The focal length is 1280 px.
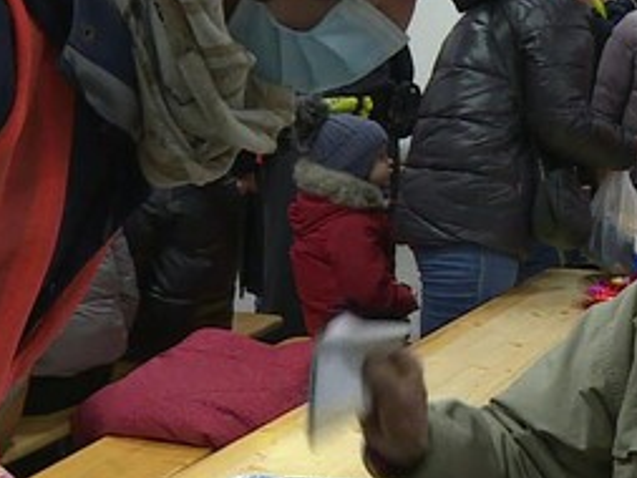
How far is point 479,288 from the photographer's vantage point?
11.9 ft

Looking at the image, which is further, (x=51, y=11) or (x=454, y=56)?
(x=454, y=56)

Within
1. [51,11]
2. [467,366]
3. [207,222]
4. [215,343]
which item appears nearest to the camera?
[51,11]

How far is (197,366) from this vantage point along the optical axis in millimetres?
3206

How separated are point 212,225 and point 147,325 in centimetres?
39

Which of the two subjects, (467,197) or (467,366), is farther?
(467,197)

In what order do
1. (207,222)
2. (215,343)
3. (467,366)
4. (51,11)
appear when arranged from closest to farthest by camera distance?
(51,11), (467,366), (215,343), (207,222)

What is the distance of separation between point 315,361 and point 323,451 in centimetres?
79

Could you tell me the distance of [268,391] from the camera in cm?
313

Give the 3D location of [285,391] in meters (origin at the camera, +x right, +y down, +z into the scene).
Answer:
(-0.08, 0.37, 3.15)

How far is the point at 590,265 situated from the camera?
4.36m

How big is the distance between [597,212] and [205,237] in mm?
1208

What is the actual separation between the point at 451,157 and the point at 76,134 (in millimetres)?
2651

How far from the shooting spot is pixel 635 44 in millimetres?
4190

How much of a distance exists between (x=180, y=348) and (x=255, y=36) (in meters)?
2.39

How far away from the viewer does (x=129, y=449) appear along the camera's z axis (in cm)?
293

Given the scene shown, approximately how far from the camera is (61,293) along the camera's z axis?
113cm

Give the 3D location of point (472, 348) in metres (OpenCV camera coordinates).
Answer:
(0.35, 0.25, 2.95)

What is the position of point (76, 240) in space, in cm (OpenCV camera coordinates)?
(-19, 0, 108)

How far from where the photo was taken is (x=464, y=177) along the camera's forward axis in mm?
3565

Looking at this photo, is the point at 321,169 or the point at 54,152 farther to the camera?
the point at 321,169

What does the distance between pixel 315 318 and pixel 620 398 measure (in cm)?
204

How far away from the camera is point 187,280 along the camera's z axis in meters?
4.09
